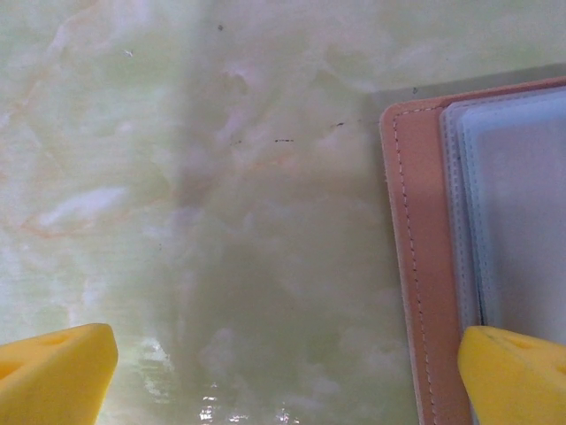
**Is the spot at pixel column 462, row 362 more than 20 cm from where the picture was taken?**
no

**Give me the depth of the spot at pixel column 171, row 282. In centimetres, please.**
10.6

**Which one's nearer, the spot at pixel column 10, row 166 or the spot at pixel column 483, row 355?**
spot at pixel column 483, row 355

